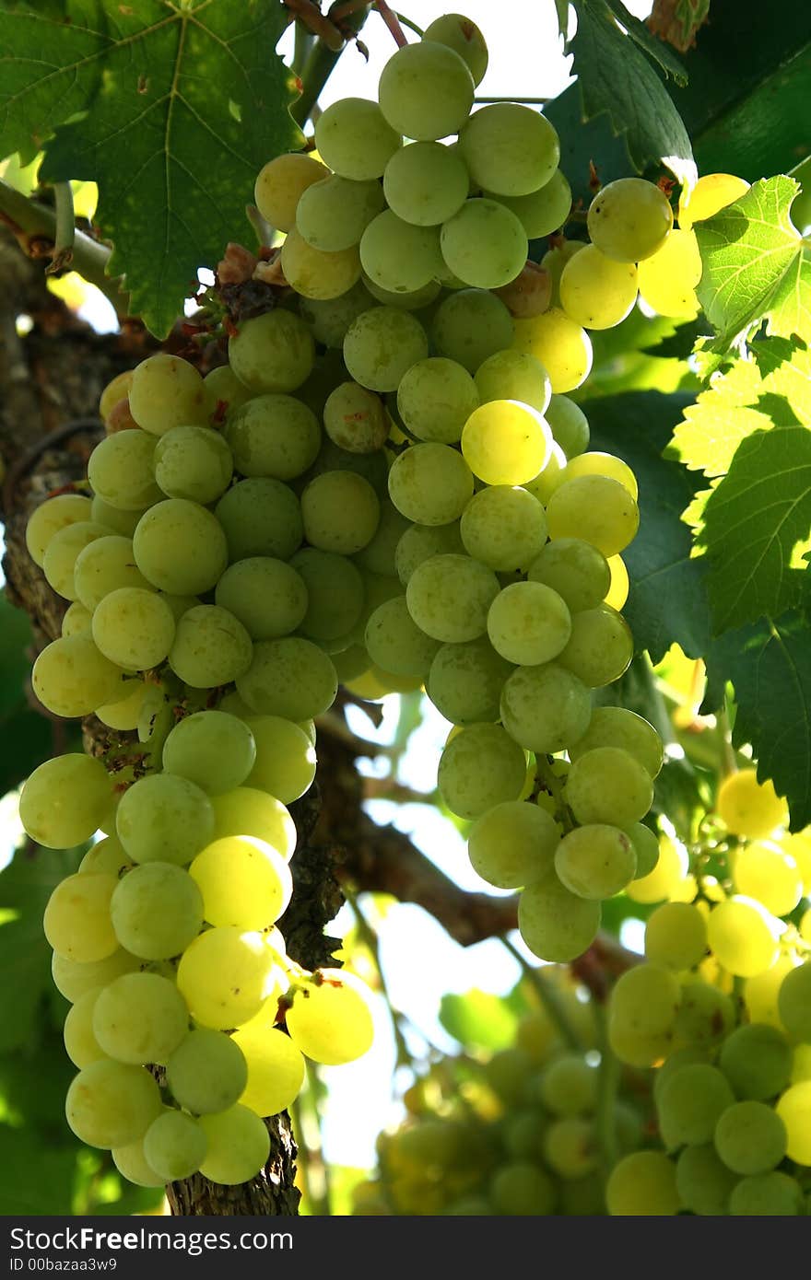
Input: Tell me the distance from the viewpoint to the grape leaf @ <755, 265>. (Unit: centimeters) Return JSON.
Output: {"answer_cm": 39.5}
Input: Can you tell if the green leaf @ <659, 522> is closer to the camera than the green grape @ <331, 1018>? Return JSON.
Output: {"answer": false}
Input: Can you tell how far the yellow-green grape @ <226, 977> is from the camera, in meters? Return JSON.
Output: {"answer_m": 0.307}
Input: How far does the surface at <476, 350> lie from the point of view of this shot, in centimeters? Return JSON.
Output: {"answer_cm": 35.5}
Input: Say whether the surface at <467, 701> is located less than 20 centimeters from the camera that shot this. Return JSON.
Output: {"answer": false}
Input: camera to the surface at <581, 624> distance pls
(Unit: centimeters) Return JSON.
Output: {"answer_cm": 33.4}
